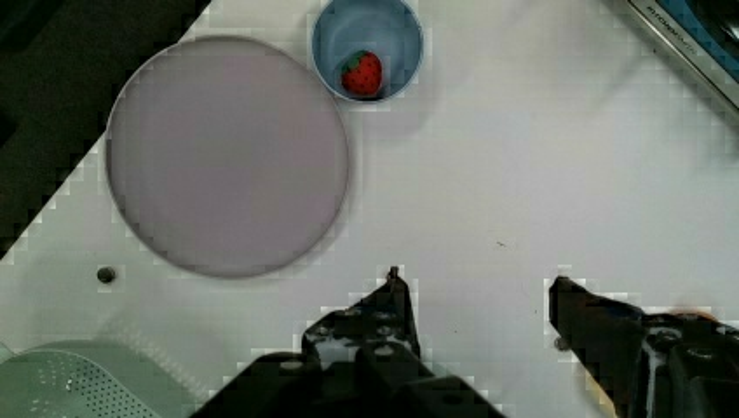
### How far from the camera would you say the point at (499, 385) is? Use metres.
0.551 meters

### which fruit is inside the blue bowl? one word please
strawberry

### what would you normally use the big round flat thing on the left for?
it's a plate, so it's normally used for serving food.

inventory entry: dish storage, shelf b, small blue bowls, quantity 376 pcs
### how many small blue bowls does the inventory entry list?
the entry lists 376 pcs of small blue bowls.

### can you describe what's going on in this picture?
a white tabletop is seen from above, with a round pale-purple plate, a small blue bowl holding a strawberry, and part of a green container with holes in it at the lower left. two black gripper fingers reach in from the bottom, and something with a silvery edge is partly visible in the top right corner.

